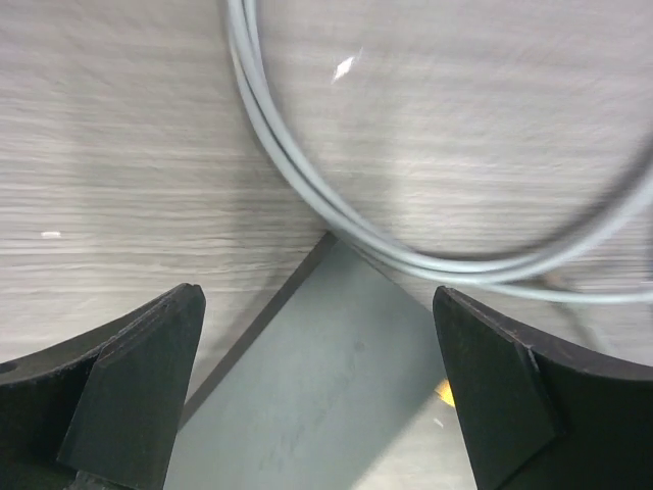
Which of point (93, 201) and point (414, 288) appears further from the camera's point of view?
point (414, 288)

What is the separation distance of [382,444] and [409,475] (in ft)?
0.198

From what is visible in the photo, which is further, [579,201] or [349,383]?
[579,201]

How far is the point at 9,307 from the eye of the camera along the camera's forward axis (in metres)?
0.192

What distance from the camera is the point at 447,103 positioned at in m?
0.207

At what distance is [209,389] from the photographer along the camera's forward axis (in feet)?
0.658

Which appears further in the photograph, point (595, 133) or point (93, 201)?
point (595, 133)

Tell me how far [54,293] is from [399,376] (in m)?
0.178

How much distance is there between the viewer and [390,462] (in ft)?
0.825

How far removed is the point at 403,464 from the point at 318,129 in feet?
0.694

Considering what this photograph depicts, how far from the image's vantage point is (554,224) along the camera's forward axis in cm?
23.4

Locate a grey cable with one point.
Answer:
[250, 60]

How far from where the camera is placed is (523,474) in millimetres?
85

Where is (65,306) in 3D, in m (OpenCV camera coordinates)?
(-0.130, 0.030, 0.197)

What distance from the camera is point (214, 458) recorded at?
20.2 cm

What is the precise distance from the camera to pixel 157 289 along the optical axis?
0.665ft

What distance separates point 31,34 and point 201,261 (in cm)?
12.2

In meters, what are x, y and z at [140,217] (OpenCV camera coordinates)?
(-0.091, -0.014, 0.194)
